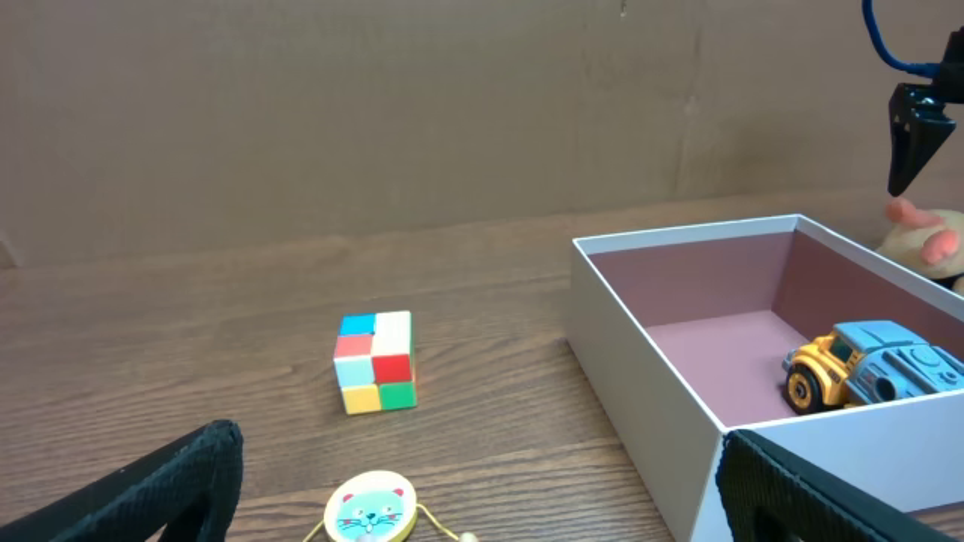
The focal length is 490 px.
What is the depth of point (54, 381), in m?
0.38
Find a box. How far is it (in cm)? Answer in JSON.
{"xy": [704, 295], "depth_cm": 41.0}
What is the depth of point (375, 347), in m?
0.32
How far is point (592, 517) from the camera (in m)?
0.27
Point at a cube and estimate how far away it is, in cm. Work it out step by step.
Location: (372, 345)
Endpoints: (370, 313), (377, 409)
Size in the image = sqrt((377 - 370)^2 + (409 - 313)^2) = 96 px
Real size: about 6.7 cm
Depth = focal length * real size / size in the image = 490 * 6.7 / 96 = 34.2 cm
